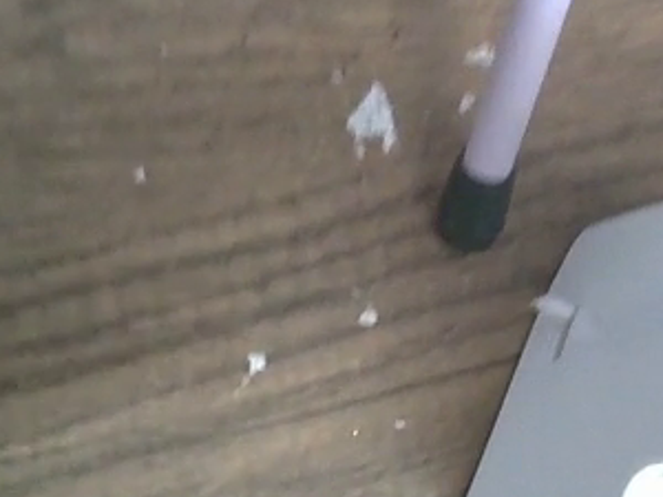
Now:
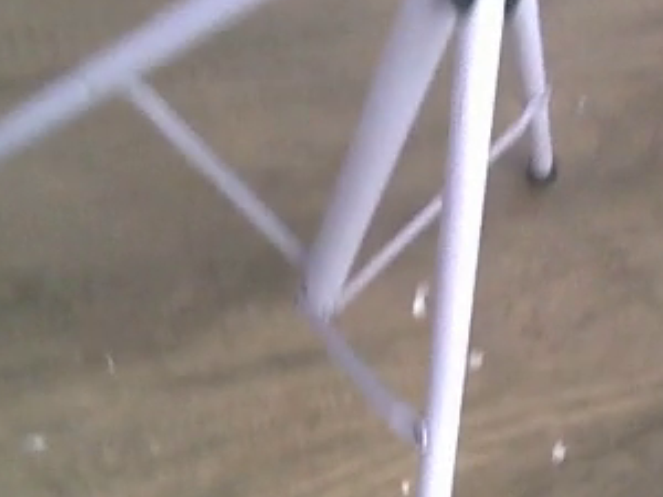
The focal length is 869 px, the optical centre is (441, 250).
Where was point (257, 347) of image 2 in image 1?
out of view
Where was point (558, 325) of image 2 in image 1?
out of view
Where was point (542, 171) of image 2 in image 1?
out of view
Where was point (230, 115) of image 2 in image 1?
out of view
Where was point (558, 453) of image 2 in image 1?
out of view
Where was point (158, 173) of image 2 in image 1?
out of view
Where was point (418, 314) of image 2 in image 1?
out of view
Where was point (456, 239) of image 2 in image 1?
out of view
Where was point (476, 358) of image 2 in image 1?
out of view
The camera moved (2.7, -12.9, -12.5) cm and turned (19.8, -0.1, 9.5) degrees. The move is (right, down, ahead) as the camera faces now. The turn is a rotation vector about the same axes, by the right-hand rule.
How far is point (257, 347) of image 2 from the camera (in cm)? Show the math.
Match in image 1: out of view, so can't triangulate
Depth ≈ 44.7 cm
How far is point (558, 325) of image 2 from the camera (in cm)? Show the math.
Match in image 1: out of view, so can't triangulate
Depth ≈ 51.5 cm
